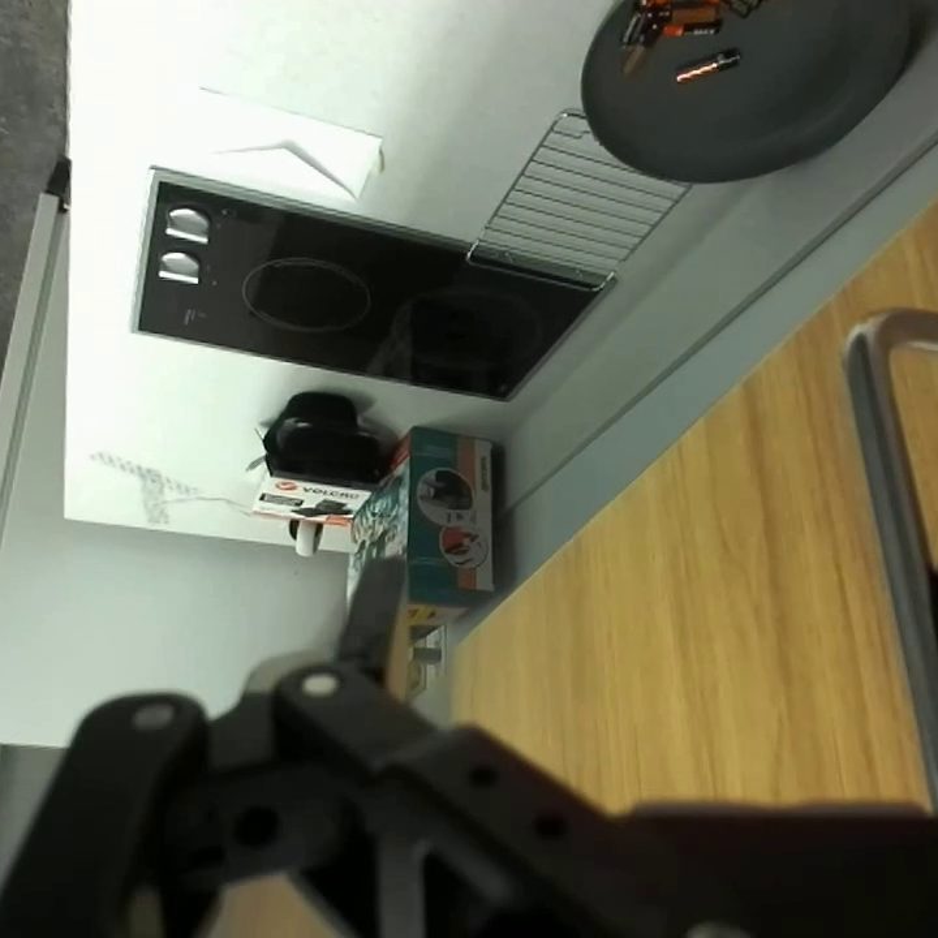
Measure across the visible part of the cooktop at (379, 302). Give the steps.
Actual size ≈ 50.6 cm
Edges: (145, 249), (558, 343)
Apparent size = sqrt((558 - 145)^2 + (343 - 249)^2) = 424 px
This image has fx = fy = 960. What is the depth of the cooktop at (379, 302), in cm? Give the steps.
Depth = focal length * actual size / apparent size = 960 * 50.6 / 424 = 114.6 cm
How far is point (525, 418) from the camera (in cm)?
139.1
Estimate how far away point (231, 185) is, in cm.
94.5
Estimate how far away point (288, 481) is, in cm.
136.2
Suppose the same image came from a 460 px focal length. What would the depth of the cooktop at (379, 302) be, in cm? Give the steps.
Depth = focal length * actual size / apparent size = 460 * 50.6 / 424 = 54.9 cm
